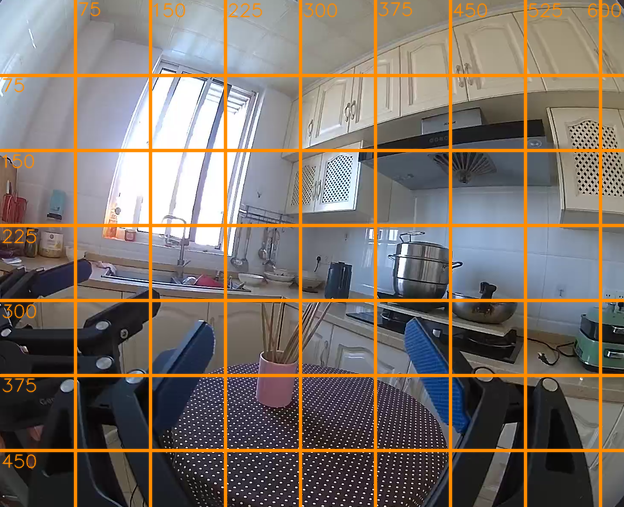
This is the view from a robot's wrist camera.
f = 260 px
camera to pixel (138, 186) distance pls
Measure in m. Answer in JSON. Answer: {"value_m": 1.44}
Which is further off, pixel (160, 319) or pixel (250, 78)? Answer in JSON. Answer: {"value": "pixel (250, 78)"}
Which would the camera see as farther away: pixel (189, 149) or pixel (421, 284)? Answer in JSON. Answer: {"value": "pixel (189, 149)"}
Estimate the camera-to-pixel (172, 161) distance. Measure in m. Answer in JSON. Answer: {"value_m": 1.58}
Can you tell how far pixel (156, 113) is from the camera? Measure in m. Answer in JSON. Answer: {"value_m": 1.44}
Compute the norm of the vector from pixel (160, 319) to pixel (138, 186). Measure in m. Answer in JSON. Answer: {"value_m": 0.98}
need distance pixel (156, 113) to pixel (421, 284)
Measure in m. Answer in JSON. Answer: {"value_m": 1.97}
